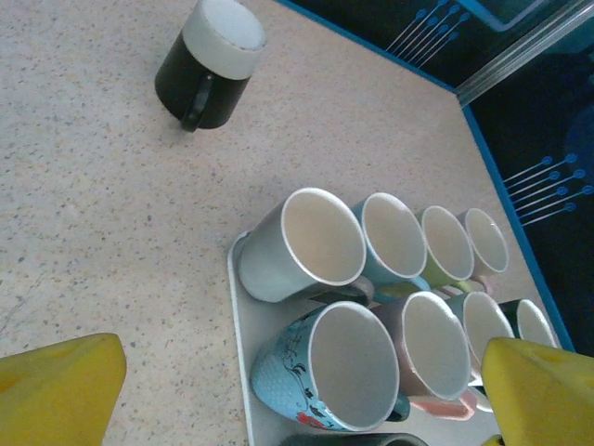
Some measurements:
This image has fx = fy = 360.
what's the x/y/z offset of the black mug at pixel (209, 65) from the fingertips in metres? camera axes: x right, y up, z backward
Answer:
(-0.080, 0.175, -0.230)
